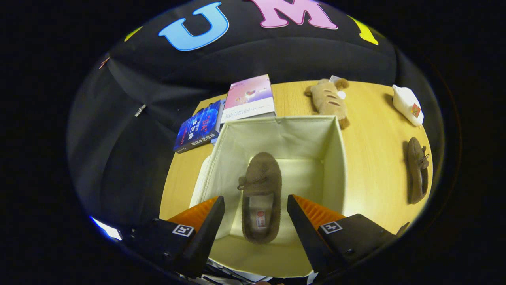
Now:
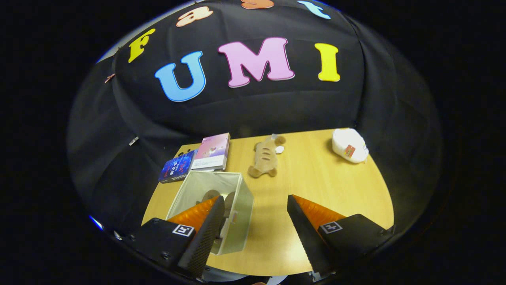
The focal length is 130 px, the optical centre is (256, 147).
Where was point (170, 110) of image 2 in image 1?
[182, 62]
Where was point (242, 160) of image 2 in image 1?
[292, 107]
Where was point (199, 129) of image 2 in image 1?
[222, 78]
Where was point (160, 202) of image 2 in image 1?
[179, 180]
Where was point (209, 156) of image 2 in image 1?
[248, 102]
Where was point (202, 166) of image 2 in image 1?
[240, 116]
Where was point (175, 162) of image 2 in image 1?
[194, 120]
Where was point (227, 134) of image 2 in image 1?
[266, 76]
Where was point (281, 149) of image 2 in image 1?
[343, 96]
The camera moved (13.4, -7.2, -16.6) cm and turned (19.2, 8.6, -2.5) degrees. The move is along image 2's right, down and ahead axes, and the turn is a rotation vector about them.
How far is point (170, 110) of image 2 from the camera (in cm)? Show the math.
In image 1: (182, 62)
Lens distortion: too large to triangulate
Depth by eye ≈ 69.1 cm
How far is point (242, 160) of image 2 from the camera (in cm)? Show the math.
In image 1: (292, 107)
Lens distortion: too large to triangulate
Depth by eye ≈ 63.6 cm
